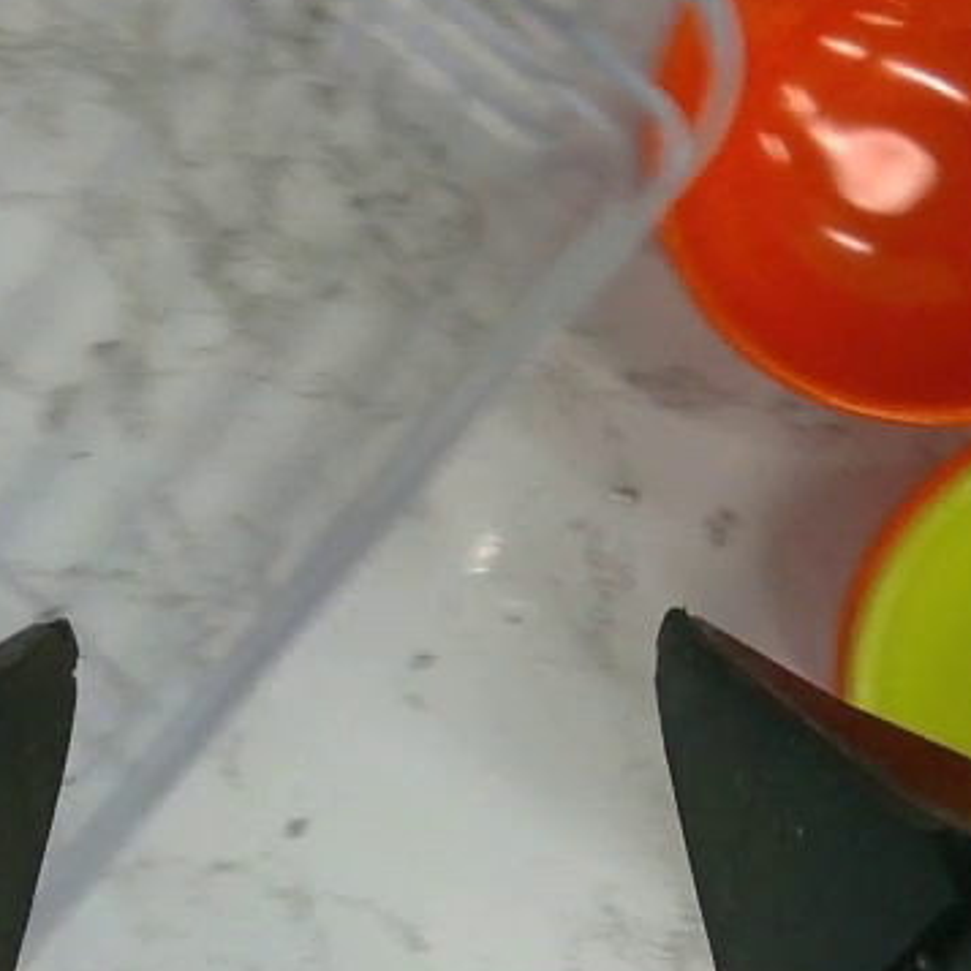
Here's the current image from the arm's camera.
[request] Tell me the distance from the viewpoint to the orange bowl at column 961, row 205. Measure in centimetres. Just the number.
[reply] 22.6
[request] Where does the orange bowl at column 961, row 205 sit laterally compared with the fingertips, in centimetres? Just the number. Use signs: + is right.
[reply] 12.8
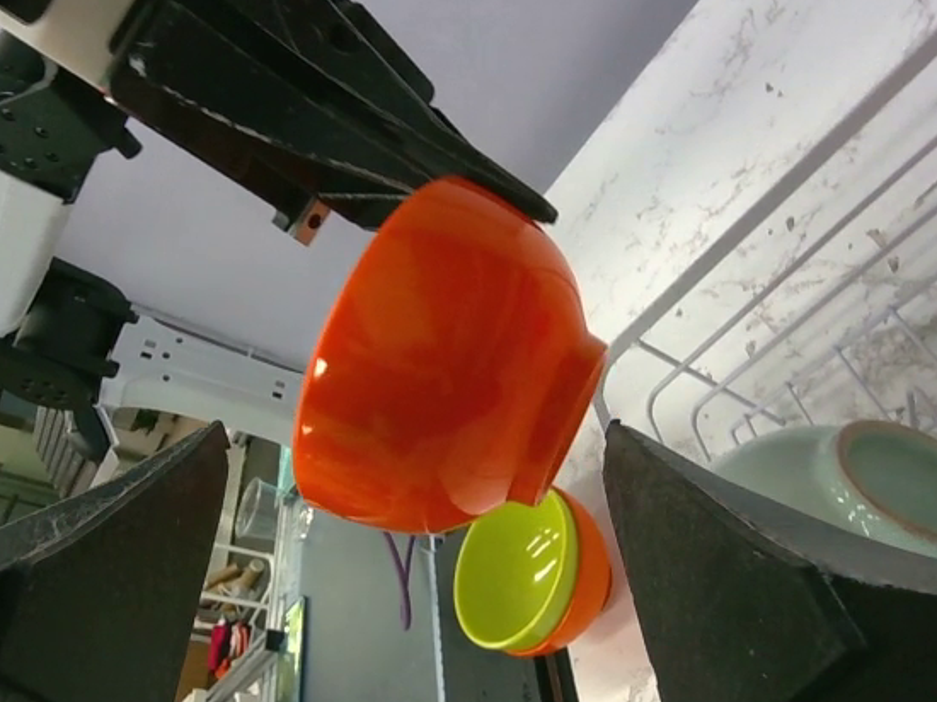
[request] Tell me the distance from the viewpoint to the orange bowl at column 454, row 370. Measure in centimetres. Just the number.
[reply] 15.6
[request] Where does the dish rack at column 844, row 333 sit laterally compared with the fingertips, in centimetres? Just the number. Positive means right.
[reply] 23.6
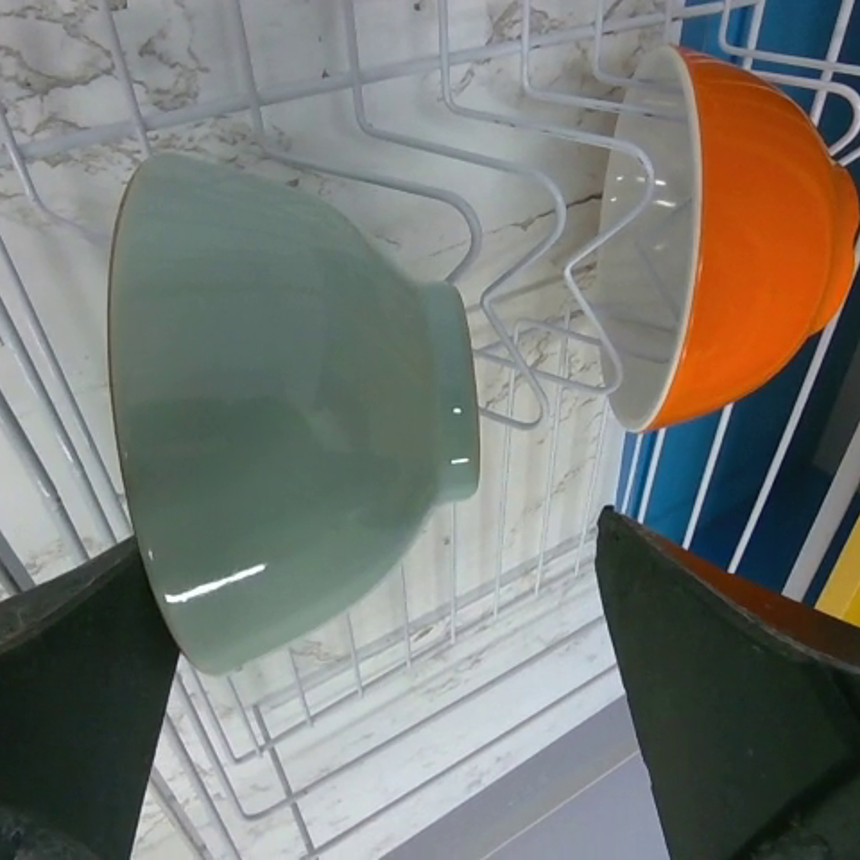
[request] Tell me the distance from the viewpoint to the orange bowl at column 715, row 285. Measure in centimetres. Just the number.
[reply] 17.8
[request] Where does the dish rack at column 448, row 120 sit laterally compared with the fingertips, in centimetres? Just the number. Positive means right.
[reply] 1.9
